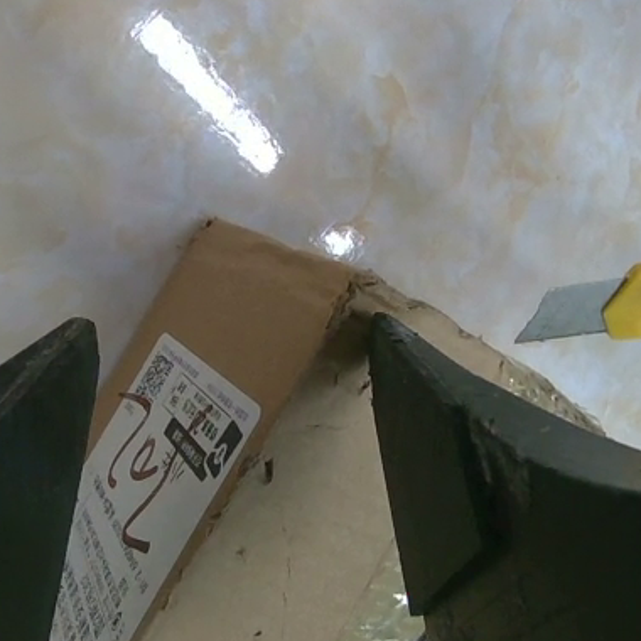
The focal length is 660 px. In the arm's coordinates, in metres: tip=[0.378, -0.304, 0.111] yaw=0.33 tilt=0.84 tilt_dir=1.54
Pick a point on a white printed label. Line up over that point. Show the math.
White printed label: pixel (177, 432)
Spot straight below the gripper: (137, 280)
Error right in the picture ≈ -0.005 m, ignoring height (the point only appears right of the landing spot because of the viewpoint)
Error up in the picture ≈ -0.031 m
Picture right, in the arm's axes = (cos(yaw), sin(yaw)) = (cos(0.33), sin(0.33)) = (0.946, 0.324)
Picture up, in the arm's axes = (-sin(yaw), cos(yaw)) = (-0.324, 0.946)
Move = error right · picture right + error up · picture up = -0.005 · (0.946, 0.324) + (-0.031) · (-0.324, 0.946) = (0.005, -0.031) m
Target = tip + move = (0.378, -0.304) + (0.005, -0.031) = (0.383, -0.335) m
Length of the move = √(0.005² + (-0.031)²) = 0.031 m
Already lined up (within 0.02 m)? 0.031 ≥ 0.02, so no
